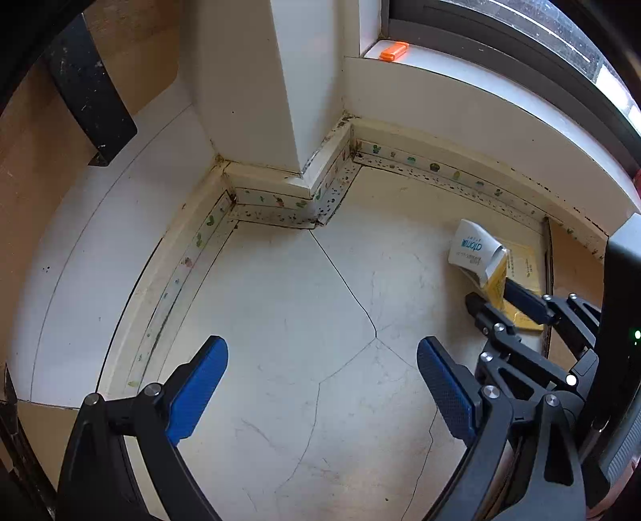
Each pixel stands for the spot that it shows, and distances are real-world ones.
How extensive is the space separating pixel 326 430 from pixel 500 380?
0.118 meters

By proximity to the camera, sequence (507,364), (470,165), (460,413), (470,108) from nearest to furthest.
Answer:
(460,413) < (507,364) < (470,108) < (470,165)

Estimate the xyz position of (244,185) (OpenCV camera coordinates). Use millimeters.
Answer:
(-68, -78, 209)

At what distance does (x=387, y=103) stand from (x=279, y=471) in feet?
1.068

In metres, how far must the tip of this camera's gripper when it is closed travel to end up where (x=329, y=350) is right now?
0.047

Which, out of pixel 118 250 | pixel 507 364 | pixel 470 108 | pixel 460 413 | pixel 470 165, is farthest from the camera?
pixel 470 165

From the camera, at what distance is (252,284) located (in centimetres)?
19.6

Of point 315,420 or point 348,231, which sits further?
point 348,231

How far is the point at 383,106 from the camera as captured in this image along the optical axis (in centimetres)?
19.5

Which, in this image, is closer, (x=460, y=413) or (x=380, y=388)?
(x=460, y=413)

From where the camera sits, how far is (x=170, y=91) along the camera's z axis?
0.116m

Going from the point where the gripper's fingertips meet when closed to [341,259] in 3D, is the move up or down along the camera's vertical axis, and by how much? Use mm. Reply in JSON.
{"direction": "up", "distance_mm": 44}

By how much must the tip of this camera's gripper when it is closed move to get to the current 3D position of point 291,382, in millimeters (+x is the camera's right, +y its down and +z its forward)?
(-20, 45, 33)

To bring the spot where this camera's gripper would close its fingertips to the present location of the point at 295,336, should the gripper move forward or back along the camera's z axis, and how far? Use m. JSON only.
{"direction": "forward", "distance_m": 0.046}

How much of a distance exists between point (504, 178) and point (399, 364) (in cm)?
21.6

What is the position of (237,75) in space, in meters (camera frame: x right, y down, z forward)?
(-0.052, -0.125, 0.115)

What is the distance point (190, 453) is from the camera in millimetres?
139

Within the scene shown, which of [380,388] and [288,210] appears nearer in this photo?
[380,388]

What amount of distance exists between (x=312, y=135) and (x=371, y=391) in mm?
200

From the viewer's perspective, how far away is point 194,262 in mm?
205

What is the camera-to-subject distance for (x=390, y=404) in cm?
15.1

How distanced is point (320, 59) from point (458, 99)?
0.410ft

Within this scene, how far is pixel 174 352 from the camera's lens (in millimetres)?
176

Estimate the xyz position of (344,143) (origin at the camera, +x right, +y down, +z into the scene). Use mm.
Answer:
(25, -126, 219)

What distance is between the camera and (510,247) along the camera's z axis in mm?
191

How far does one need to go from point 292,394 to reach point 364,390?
51 mm

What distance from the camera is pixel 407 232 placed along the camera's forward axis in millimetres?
206
